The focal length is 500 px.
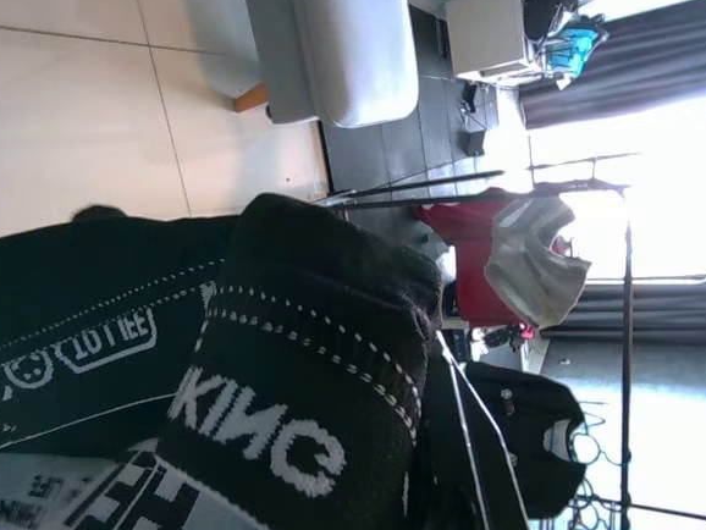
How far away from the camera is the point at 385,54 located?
3.809 ft

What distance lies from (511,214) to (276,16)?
638 mm

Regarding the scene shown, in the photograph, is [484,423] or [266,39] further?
[266,39]

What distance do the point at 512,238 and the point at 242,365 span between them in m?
1.059

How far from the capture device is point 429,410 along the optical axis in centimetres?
7.3

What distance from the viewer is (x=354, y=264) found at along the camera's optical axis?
0.079m

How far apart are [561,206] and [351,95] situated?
0.501m

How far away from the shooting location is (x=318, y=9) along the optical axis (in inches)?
37.80

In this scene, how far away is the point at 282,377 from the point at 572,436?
1.245 meters

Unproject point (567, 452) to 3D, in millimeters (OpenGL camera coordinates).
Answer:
(482, -421, -1105)

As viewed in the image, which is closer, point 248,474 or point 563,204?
point 248,474

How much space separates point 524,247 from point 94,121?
0.877 meters

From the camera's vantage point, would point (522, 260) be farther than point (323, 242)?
Yes

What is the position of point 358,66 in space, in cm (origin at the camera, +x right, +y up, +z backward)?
(1.2, 42.0, -104.7)

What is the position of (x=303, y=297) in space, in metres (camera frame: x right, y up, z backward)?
(-0.007, -0.005, -0.072)

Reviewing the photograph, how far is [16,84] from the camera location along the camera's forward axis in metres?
0.816

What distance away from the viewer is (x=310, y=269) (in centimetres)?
7.6

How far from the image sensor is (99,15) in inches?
35.68

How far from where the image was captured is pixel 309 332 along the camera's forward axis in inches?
2.73

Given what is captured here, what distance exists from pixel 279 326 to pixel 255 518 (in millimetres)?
24

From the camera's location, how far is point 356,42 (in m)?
1.039
